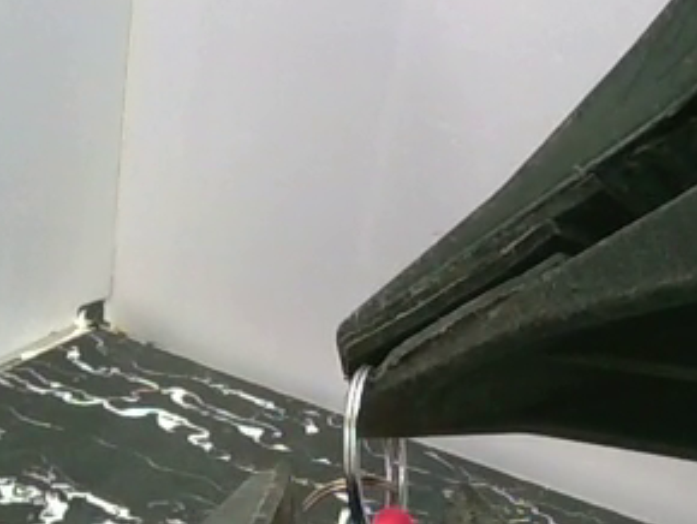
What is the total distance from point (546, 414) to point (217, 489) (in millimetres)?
506

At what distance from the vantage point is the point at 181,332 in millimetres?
877

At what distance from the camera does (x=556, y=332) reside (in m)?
0.125

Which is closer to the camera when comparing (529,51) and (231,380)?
(529,51)

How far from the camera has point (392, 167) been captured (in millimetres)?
749

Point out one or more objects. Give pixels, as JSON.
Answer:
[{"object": "thin split ring", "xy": [349, 433]}]

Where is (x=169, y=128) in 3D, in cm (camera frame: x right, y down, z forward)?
(-15.3, -11.2, 83.1)

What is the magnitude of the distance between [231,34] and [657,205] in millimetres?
691

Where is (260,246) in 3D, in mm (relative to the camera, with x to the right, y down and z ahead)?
(-75, -12, 817)

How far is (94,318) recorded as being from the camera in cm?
88.5

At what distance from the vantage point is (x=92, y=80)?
2.626 feet

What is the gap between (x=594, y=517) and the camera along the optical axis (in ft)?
2.184

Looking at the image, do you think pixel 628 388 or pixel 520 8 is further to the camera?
pixel 520 8

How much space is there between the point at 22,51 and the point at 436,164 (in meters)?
0.317

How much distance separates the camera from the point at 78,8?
0.764 m

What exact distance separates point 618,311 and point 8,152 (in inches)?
27.16

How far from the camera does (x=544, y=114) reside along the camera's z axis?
691 mm

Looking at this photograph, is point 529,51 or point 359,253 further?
point 359,253
